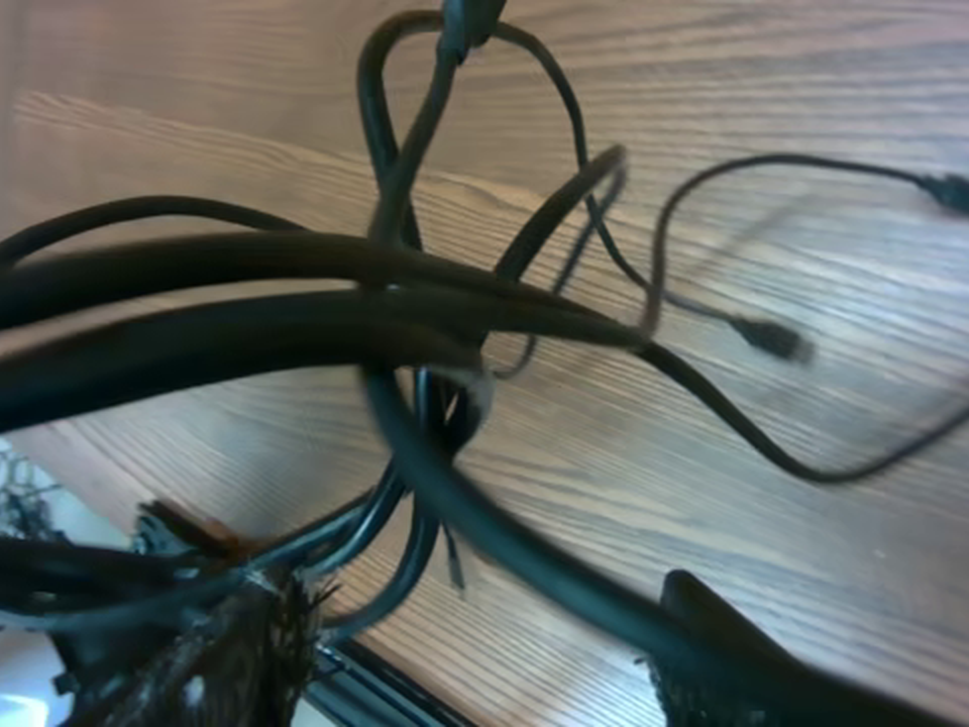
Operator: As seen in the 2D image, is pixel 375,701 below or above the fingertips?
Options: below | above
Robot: below
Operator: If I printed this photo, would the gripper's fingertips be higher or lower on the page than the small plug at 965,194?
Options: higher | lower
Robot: lower
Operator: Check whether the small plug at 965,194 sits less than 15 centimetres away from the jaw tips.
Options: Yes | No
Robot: No
